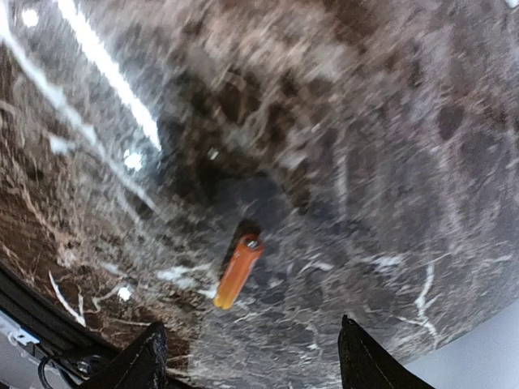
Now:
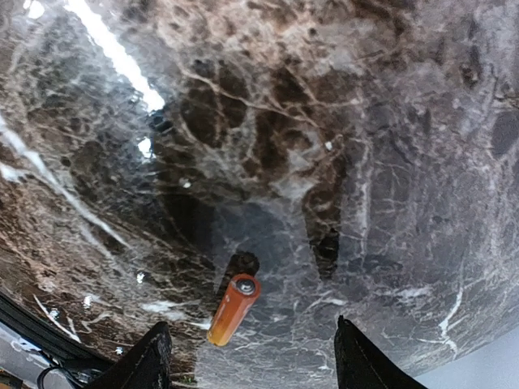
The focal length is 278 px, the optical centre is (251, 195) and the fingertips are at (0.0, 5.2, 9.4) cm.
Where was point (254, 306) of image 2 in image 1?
[255, 269]
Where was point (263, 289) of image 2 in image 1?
[264, 250]
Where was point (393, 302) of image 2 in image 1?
[371, 270]
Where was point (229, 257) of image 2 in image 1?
[238, 219]
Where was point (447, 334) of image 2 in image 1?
[424, 314]
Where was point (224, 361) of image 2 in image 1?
[222, 338]
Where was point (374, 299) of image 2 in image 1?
[354, 265]
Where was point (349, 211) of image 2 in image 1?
[330, 180]
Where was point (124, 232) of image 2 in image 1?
[156, 198]
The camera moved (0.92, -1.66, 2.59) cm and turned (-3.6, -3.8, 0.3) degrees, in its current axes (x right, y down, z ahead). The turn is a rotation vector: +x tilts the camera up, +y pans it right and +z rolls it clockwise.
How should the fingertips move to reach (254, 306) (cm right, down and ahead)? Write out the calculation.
In image 1: (255, 269)
Lens distortion: too large to triangulate
Estimated depth ≈ 10.4 cm
Right of the camera ≈ 0.1 cm
Down from the camera ≈ 4.4 cm
From the fingertips = (right, down, depth) - fingertips = (0.1, 4.4, 10.4) - (0.0, 5.2, 9.4) = (0.1, -0.8, 1.0) cm
Between the fingers? maybe
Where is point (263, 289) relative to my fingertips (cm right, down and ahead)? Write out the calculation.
In image 1: (264, 250)
Lens distortion: small
With the camera's turn undone = (264, 250) rotated by (3.6, 3.8, -0.3) degrees = (283, 232)
Parallax in y = 232 - 289 = -57 px
Pixels from centre = 232 - 195 = 37 px
Depth = (focal length * move down - pixels from centre * move ahead) / parallax = (278 * (-1.66) - 37 * 2.59) / (-57) = (-461.48 - 95.83) / (-57) = -557.31 / (-57) = 9.8 cm
Right of the camera ≈ 0.4 cm
Down from the camera ≈ 3.5 cm
From the fingertips = (right, down, depth) - fingertips = (0.4, 3.5, 9.8) - (0.0, 5.2, 9.4) = (0.4, -1.7, 0.4) cm
Between the fingers? maybe
